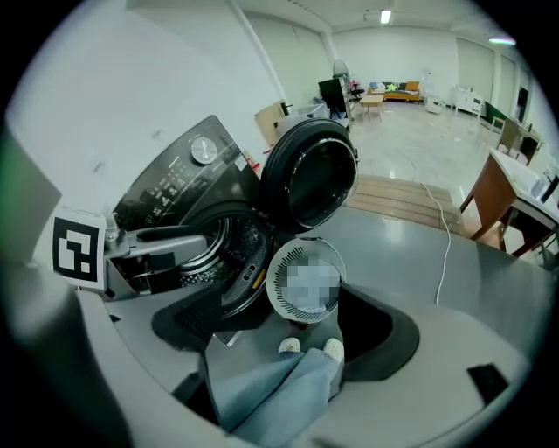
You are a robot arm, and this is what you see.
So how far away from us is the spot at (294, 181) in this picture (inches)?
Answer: 15.5 inches.
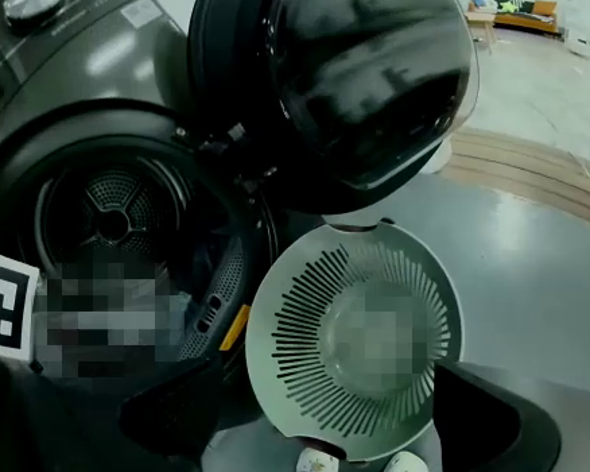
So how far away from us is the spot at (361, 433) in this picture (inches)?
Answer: 8.2 inches.
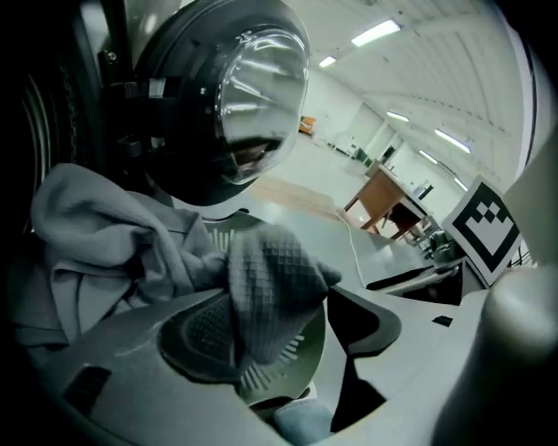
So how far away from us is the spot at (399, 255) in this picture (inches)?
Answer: 41.0 inches.
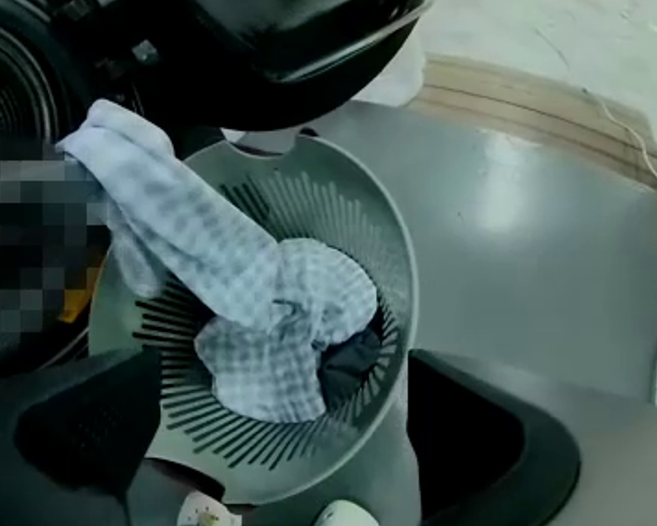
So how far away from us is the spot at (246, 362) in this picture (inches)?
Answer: 14.3 inches.
